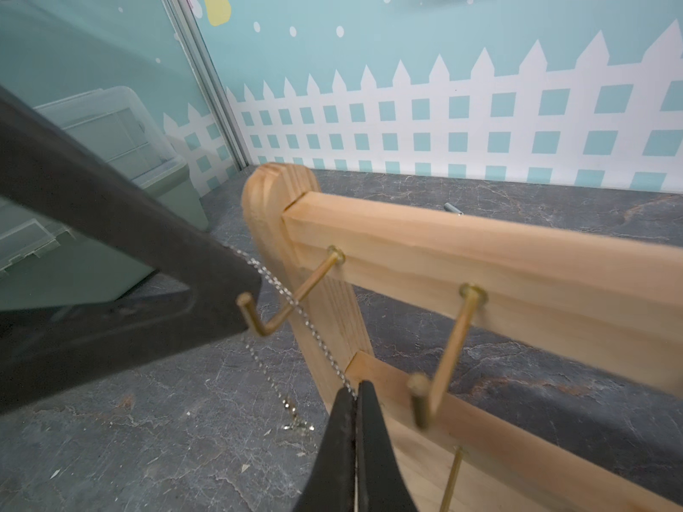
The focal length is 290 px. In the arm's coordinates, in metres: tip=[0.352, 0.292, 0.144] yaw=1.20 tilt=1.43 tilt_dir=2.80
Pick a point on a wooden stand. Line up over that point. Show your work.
Wooden stand: at (643, 310)
Going straight down, the gripper lands: below the picture
Gap right in the picture ≈ 0.061 m
Gap up in the picture ≈ -0.014 m (measured in the arm's xy plane; from this camera angle, the point appears above the landing spot)
Picture right, in the arm's axes = (cos(yaw), sin(yaw)) = (cos(1.20), sin(1.20)) = (0.362, 0.932)
Picture up, in the arm's axes = (-sin(yaw), cos(yaw)) = (-0.932, 0.362)
Move = gap right · picture right + gap up · picture up = 0.061 · (0.362, 0.932) + (-0.014) · (-0.932, 0.362) = (0.035, 0.052) m
Goal = tip + move = (0.352, 0.292) + (0.035, 0.052) = (0.387, 0.344) m
Distance to move = √(0.035² + 0.052²) = 0.063 m
Lined up to begin with (within 0.02 m)? 0.063 ≥ 0.02, so no
